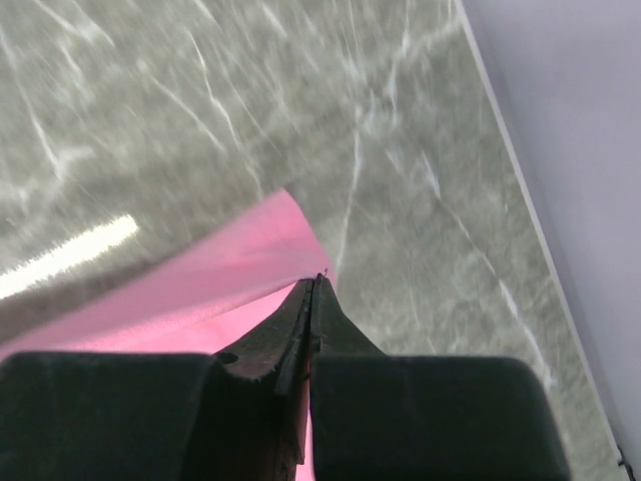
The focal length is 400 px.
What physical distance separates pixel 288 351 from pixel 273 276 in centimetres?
17.2

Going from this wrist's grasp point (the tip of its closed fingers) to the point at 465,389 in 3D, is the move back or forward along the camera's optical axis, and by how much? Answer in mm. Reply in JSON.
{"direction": "back", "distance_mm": 117}

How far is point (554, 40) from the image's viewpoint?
0.716 ft

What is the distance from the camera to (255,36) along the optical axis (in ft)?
0.741

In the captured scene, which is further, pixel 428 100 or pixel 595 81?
pixel 428 100

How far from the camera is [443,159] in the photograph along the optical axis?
10.26 inches

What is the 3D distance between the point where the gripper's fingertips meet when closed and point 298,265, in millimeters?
105

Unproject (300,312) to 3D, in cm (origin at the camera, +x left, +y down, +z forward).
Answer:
(0.7, 2.0, 10.6)

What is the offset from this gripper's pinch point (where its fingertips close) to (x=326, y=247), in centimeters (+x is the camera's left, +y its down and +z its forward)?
(-0.4, -1.3, 10.4)

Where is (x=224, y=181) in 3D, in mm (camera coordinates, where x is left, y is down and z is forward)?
(62, -34, 235)

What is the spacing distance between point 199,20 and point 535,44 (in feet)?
0.639

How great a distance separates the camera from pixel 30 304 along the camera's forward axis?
223 mm

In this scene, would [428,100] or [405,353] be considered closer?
[428,100]

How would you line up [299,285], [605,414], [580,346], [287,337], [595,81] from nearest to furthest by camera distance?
[287,337] < [299,285] < [595,81] < [580,346] < [605,414]

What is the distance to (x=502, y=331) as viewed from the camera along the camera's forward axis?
0.291 metres

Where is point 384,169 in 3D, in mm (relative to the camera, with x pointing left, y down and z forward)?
(-36, -44, 253)

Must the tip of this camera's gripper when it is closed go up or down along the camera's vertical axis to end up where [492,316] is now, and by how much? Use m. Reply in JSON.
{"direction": "down", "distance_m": 0.038}

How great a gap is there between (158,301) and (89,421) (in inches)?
8.91

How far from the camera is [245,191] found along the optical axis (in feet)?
0.781

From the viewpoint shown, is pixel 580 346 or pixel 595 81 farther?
pixel 580 346

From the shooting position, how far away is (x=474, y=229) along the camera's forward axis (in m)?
0.273

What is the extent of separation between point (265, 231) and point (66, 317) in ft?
0.414

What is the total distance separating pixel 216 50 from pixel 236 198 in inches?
3.34

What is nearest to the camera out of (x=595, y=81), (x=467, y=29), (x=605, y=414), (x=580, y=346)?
(x=595, y=81)

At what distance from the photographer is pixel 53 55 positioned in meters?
0.207

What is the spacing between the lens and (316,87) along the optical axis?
23.7cm

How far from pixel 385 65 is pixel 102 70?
0.162 metres
